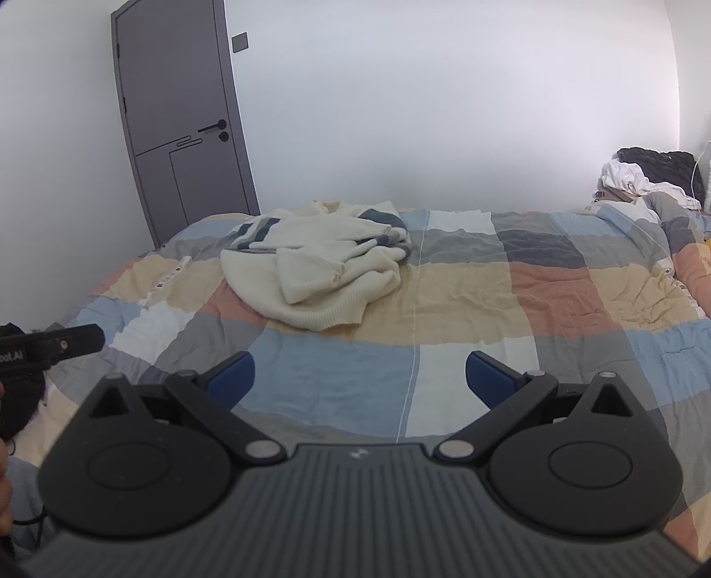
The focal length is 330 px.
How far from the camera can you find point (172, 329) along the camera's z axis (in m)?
0.59

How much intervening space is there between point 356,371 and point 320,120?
3.885 feet

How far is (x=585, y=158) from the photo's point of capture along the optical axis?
3.527 feet

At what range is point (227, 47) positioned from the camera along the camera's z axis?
48.20 inches

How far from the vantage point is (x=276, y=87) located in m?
1.28

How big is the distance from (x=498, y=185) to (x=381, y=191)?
50.1 centimetres

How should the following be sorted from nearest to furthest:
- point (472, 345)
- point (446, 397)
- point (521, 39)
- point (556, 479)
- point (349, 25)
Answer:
point (556, 479)
point (446, 397)
point (472, 345)
point (521, 39)
point (349, 25)

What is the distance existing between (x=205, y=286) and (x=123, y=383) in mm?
721

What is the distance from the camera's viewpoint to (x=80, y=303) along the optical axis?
2.345ft

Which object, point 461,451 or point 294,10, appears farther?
point 294,10

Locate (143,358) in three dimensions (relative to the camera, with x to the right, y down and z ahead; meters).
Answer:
(-0.407, 0.149, 0.512)

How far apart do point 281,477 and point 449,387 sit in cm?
40.3

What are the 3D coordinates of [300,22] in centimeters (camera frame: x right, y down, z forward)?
(-26.2, -110.0, 110.4)

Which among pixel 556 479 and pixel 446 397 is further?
pixel 446 397

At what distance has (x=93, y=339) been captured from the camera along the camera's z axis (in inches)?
8.65

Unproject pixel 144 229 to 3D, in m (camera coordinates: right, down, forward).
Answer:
(-1.453, -0.325, 1.872)

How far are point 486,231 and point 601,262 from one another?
0.942 ft

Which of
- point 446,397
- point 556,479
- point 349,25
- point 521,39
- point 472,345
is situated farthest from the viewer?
point 349,25

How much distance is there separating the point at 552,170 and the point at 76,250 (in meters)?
2.46

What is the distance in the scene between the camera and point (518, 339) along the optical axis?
0.46 metres

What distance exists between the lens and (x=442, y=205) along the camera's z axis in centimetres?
135.8

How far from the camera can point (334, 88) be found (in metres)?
1.23

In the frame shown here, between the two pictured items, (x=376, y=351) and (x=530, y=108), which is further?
(x=530, y=108)
